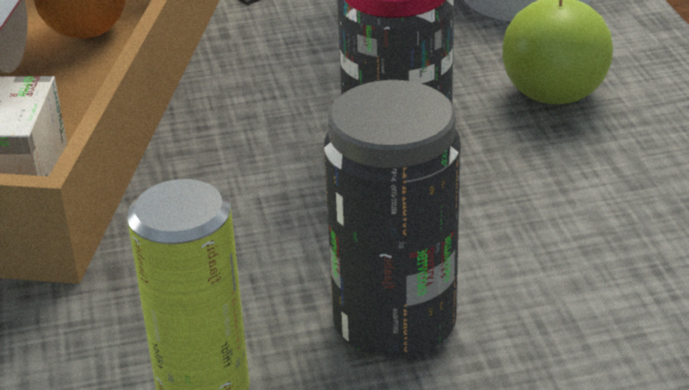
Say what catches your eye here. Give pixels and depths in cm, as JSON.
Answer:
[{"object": "can", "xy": [189, 286], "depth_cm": 65.4}]

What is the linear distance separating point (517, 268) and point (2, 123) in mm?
353

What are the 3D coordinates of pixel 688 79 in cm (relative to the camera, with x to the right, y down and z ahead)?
(26.7, -9.0, 99.3)

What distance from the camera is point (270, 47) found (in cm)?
105.5

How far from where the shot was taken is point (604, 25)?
0.939 meters

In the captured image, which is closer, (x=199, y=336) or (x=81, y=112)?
(x=199, y=336)

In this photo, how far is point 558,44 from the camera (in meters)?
0.920

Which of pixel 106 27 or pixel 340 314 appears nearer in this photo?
pixel 340 314

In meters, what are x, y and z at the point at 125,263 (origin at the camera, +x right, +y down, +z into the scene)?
(-0.142, 0.045, 0.832)

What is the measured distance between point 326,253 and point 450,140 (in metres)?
0.180

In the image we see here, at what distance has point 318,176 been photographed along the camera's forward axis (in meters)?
0.904

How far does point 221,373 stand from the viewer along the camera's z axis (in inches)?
27.39

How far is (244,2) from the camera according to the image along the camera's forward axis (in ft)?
3.665

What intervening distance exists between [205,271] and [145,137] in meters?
0.305

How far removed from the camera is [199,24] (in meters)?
1.065

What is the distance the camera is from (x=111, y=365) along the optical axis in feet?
2.477

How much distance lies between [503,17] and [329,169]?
0.432 m

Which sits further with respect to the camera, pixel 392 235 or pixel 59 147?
pixel 59 147
